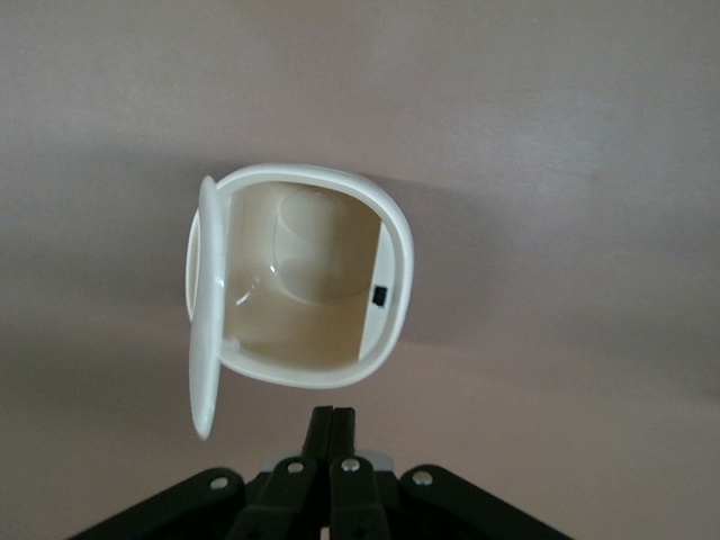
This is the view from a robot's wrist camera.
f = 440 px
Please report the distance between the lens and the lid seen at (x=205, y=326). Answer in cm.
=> 26.4 cm
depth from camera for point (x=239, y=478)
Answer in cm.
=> 11.0 cm
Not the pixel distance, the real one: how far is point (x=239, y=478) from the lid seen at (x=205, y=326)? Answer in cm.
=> 16.8 cm
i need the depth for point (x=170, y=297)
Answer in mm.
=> 411 mm
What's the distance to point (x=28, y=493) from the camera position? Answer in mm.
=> 482 mm
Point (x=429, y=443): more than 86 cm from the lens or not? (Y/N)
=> N
